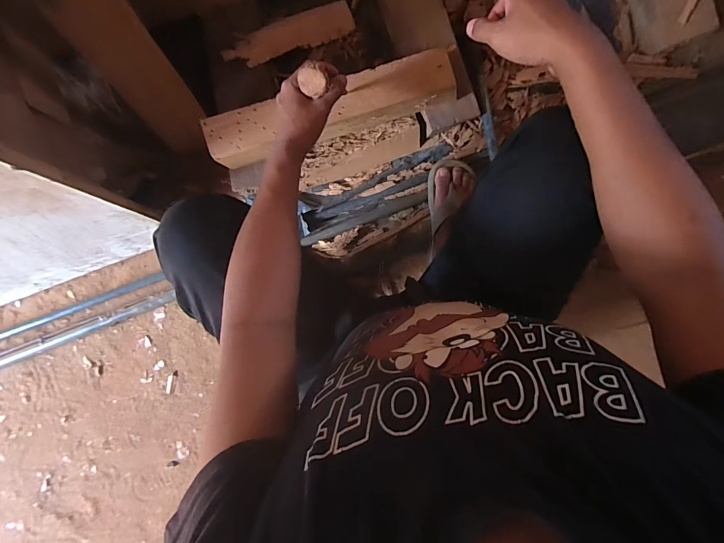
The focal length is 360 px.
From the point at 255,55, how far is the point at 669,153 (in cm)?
72.4

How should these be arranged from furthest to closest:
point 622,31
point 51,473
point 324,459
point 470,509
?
1. point 51,473
2. point 622,31
3. point 324,459
4. point 470,509

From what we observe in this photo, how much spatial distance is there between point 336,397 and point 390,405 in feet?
0.141

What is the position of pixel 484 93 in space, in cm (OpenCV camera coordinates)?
(26.3, -38.2, 78.1)

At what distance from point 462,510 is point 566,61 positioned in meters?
0.381

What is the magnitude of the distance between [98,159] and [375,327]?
0.720m

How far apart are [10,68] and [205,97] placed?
0.994ft

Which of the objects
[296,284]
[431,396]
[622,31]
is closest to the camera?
[431,396]

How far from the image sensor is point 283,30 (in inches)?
29.97

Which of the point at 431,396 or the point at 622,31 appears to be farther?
the point at 622,31

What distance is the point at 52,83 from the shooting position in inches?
28.46

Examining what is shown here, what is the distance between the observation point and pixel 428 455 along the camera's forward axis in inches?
8.23

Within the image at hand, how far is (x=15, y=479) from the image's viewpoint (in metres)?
0.904

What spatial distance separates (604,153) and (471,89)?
19.65 inches

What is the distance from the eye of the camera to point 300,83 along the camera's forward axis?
48.9 cm

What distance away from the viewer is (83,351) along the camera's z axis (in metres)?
0.902

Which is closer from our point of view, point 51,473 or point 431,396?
point 431,396

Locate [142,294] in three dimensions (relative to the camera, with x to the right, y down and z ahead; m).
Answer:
(-0.540, 0.058, 0.892)

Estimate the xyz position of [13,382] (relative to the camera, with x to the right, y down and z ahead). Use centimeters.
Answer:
(-86.0, 27.4, 89.6)

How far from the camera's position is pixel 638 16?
0.776m

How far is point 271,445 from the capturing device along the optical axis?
10.19 inches

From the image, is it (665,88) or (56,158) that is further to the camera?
(665,88)

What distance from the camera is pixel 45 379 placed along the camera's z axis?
0.900m
